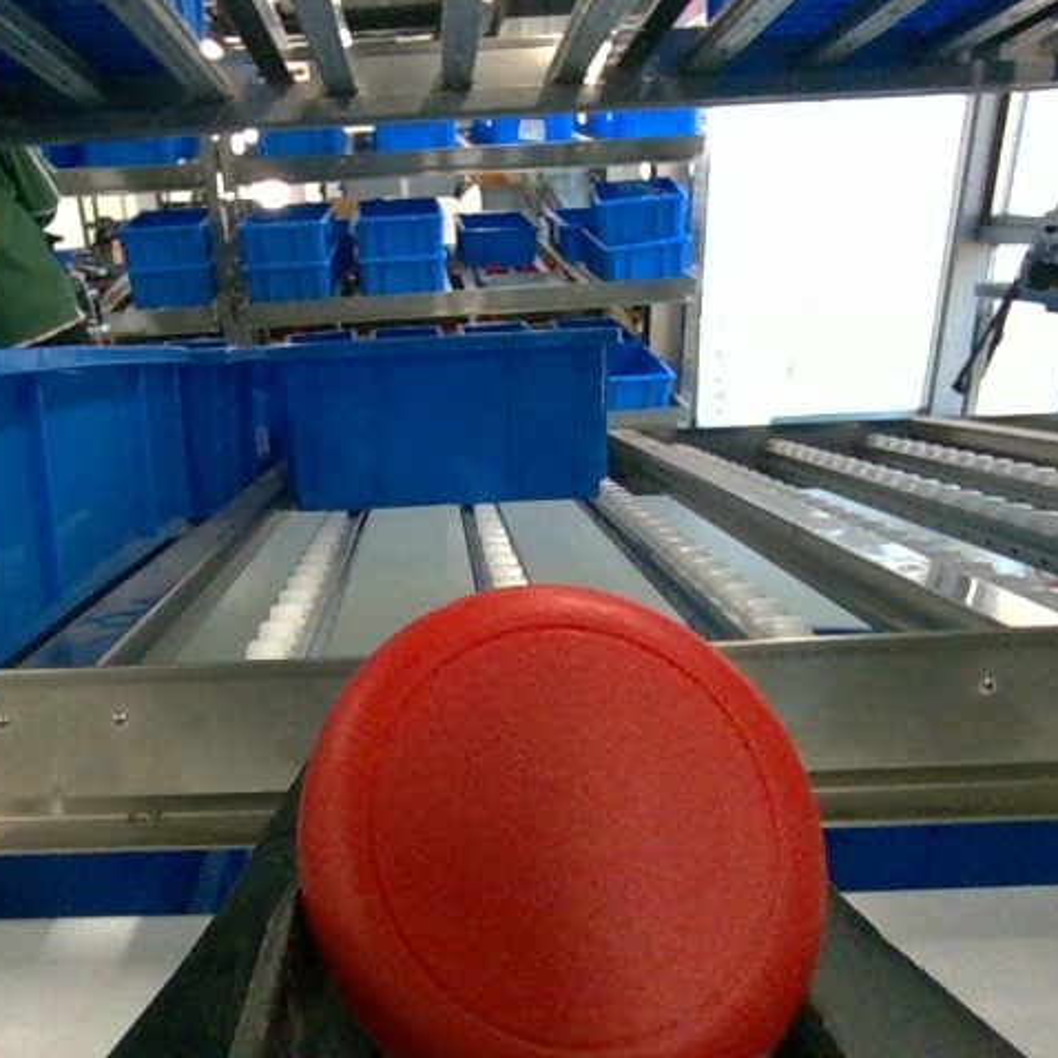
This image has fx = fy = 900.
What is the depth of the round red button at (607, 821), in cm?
6.9
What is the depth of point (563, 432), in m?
0.908
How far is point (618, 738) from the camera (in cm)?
6.6
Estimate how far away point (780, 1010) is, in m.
0.061
